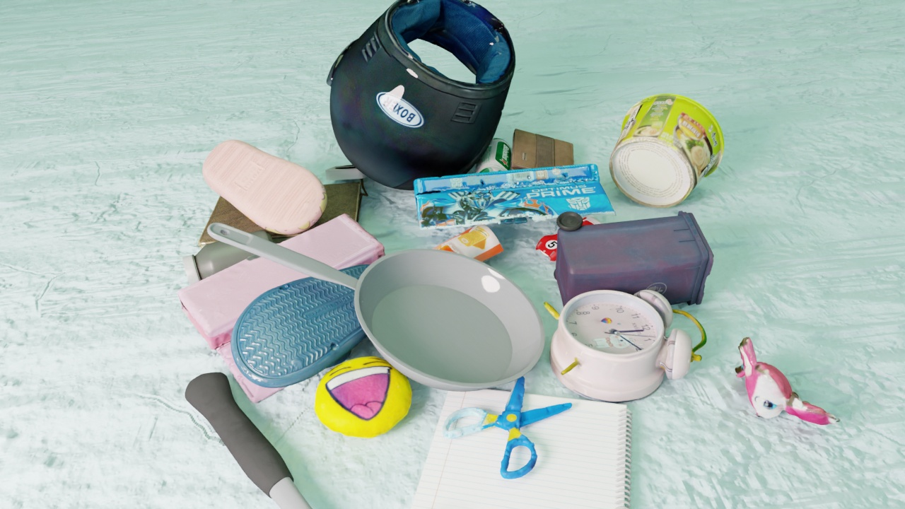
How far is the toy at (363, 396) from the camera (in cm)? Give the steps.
Edges: (315, 397), (411, 396)
Actual size ≈ 9.4 cm
Apparent size = √((411 - 315)² + (397 - 396)²) = 96 px
Focal length ≈ 650 px
Depth = focal length · actual size / apparent size = 650 · 9.4 / 96 = 63.6 cm
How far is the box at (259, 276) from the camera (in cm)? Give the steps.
Edges: (217, 353), (373, 236)
Actual size ≈ 22.3 cm
Apparent size = √((373 - 217)² + (353 - 236)²) = 195 px
Depth = focal length · actual size / apparent size = 650 · 22.3 / 195 = 74.3 cm
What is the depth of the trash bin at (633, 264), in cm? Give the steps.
Edges: (556, 258), (713, 258)
Actual size ≈ 17.8 cm
Apparent size = 713 - 556 = 157 px
Depth = focal length · actual size / apparent size = 650 · 17.8 / 157 = 73.7 cm
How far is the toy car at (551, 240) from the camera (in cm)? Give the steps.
Edges: (543, 255), (589, 216)
Actual size ≈ 7.7 cm
Apparent size = √((589 - 543)² + (255 - 216)²) = 60 px
Depth = focal length · actual size / apparent size = 650 · 7.7 / 60 = 83.4 cm
